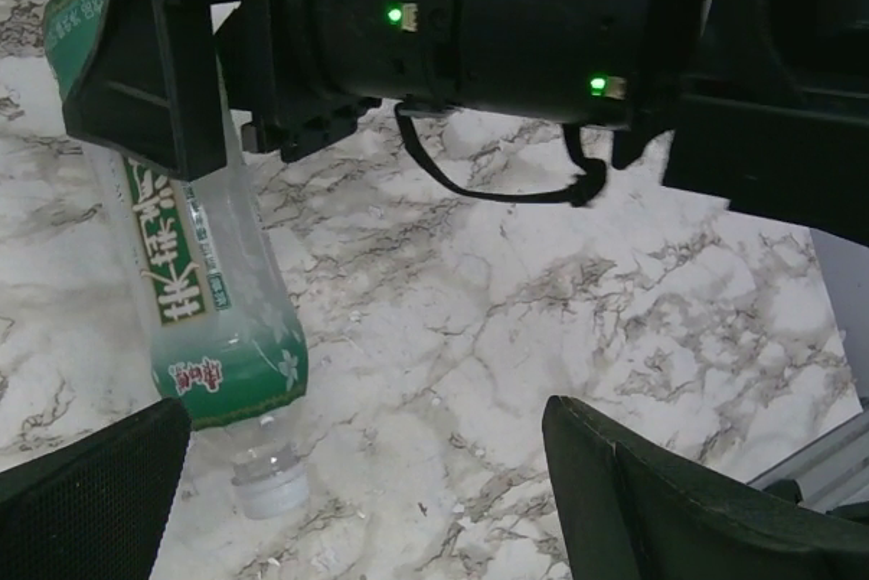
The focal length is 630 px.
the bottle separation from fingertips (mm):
102
